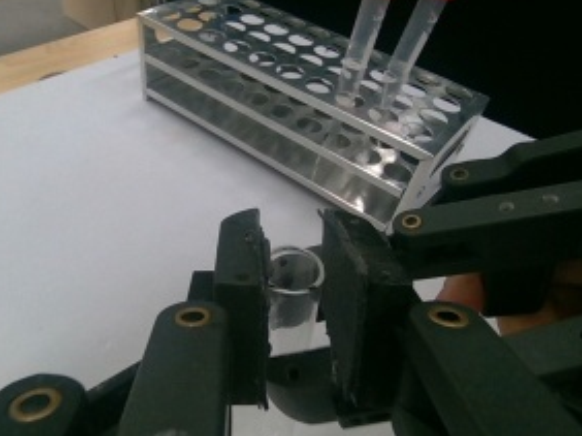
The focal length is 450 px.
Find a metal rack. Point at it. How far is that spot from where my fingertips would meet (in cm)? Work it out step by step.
Where the fingertips would meet: at (285, 249), depth ≈ 11.2 cm
Metal rack: at (240, 65), depth ≈ 30.4 cm
Forward = object depth - fingertip depth = 30.4 - 11.2 = 19.2 cm
Right of the fingertips ≈ -1.3 cm
Down from the fingertips ≈ -12.2 cm
Straight-line distance = √(forward² + right² + down²) = √(19.2² + (-1.3)² + (-12.2)²) = 22.8 cm
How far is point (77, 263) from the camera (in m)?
0.262
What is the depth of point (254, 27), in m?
0.341
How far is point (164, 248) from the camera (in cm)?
27.7
